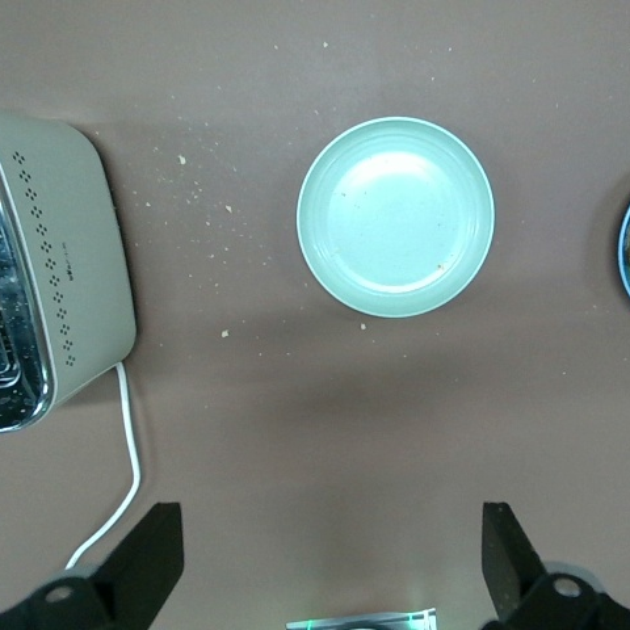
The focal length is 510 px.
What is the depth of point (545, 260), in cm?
54.6
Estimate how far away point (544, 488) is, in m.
0.612
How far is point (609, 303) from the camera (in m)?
0.560
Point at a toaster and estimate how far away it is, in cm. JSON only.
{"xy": [37, 294], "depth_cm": 36.9}
